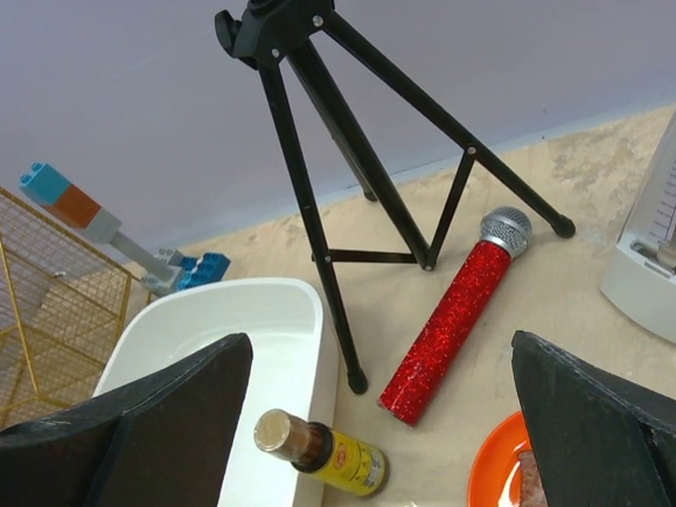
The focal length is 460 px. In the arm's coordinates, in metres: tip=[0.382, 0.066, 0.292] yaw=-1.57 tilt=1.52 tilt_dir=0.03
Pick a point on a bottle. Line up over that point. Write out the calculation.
Bottle: at (325, 455)
Where the gripper would land: (524, 502)
Error right in the image ~ -0.116 m
Error up in the image ~ 0.022 m
Image right, in the arm's axes = (cos(yaw), sin(yaw)) = (cos(-1.57), sin(-1.57)) = (0.001, -1.000)
Image up, in the arm's axes = (-sin(yaw), cos(yaw)) = (1.000, 0.001)
Move = error right * image right + error up * image up = -0.116 * (0.001, -1.000) + 0.022 * (1.000, 0.001) = (0.022, 0.116) m
Target = tip + move = (0.382, 0.066) + (0.022, 0.116) = (0.404, 0.182) m
Length of the move = sqrt(0.022**2 + 0.116**2) = 0.118 m
Lined up already (within 0.02 m)? 0.118 >= 0.02, so no
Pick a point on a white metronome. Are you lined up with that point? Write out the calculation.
White metronome: at (675, 277)
Where the gripper would land: (524, 502)
Error right in the image ~ 0.139 m
Error up in the image ~ 0.125 m
Image right, in the arm's axes = (cos(yaw), sin(yaw)) = (cos(-1.57), sin(-1.57)) = (0.001, -1.000)
Image up, in the arm's axes = (-sin(yaw), cos(yaw)) = (1.000, 0.001)
Move = error right * image right + error up * image up = 0.139 * (0.001, -1.000) + 0.125 * (1.000, 0.001) = (0.125, -0.139) m
Target = tip + move = (0.382, 0.066) + (0.125, -0.139) = (0.507, -0.073) m
Length of the move = sqrt(0.125**2 + (-0.139)**2) = 0.187 m
Lined up (within 0.02 m)? 0.187 >= 0.02, so no
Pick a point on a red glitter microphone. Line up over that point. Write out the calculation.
Red glitter microphone: at (409, 394)
Where the gripper would land: (524, 502)
Error right in the image ~ -0.078 m
Error up in the image ~ 0.089 m
Image right, in the arm's axes = (cos(yaw), sin(yaw)) = (cos(-1.57), sin(-1.57)) = (0.001, -1.000)
Image up, in the arm's axes = (-sin(yaw), cos(yaw)) = (1.000, 0.001)
Move = error right * image right + error up * image up = -0.078 * (0.001, -1.000) + 0.089 * (1.000, 0.001) = (0.089, 0.078) m
Target = tip + move = (0.382, 0.066) + (0.089, 0.078) = (0.471, 0.144) m
Length of the move = sqrt(0.089**2 + 0.078**2) = 0.118 m
Lined up already (within 0.02 m)? 0.118 >= 0.02, so no
